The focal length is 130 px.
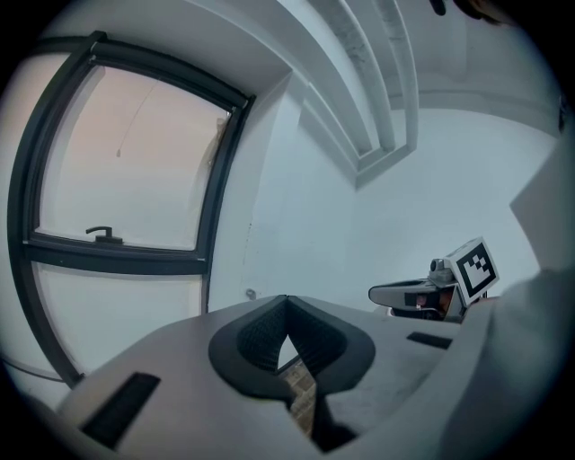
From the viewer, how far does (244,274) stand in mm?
401

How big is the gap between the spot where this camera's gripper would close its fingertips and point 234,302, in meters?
0.40

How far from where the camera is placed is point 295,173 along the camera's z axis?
1.845 ft

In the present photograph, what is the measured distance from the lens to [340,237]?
1.04 metres

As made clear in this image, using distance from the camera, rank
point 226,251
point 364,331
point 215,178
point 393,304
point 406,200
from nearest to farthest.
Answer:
1. point 364,331
2. point 393,304
3. point 226,251
4. point 215,178
5. point 406,200

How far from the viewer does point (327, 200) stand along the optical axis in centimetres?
79.9

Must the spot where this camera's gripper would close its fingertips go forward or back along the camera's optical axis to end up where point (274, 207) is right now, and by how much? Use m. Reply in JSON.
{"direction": "forward", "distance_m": 0.339}

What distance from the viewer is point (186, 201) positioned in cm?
52.5

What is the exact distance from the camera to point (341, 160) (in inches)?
35.07

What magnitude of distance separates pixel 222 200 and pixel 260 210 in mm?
263

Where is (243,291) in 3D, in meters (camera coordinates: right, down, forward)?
(-0.141, 0.198, 0.406)

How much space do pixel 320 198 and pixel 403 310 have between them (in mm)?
664

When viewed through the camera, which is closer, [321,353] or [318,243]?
[321,353]

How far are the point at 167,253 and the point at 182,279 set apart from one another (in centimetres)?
16.2

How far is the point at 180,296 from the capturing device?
0.53m

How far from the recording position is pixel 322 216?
30.72 inches

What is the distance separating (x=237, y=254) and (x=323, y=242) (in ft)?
1.88

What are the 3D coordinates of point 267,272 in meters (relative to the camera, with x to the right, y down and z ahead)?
(-0.073, 0.152, 0.472)

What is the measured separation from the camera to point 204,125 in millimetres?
493

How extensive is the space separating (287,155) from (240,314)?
0.49m

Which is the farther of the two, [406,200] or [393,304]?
[406,200]

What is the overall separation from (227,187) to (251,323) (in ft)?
1.91

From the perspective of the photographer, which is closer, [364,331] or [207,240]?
[364,331]

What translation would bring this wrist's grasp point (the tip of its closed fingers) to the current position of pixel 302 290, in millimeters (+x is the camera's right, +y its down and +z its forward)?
(77, 296, 634)

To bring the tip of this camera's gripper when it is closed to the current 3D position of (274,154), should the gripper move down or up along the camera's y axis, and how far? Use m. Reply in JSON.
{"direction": "up", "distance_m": 0.303}

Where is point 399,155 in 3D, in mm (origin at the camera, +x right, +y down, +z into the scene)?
(1010, -675, 929)

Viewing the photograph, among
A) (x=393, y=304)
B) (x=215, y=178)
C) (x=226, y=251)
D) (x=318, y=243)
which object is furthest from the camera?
(x=318, y=243)
